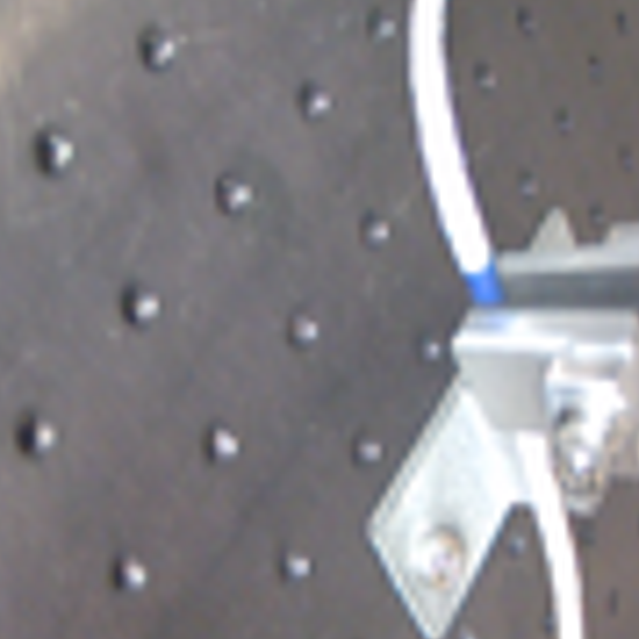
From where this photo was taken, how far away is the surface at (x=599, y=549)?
Approximately 22.3 centimeters
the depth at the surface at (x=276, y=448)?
Approximately 15.5 centimeters
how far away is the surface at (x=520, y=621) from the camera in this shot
Approximately 19.9 centimeters
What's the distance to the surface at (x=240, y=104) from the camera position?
Approximately 15.2 centimeters
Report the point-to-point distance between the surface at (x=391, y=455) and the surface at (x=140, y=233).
Approximately 7.0 centimeters
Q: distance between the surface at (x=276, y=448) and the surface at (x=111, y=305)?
Approximately 4.1 centimeters
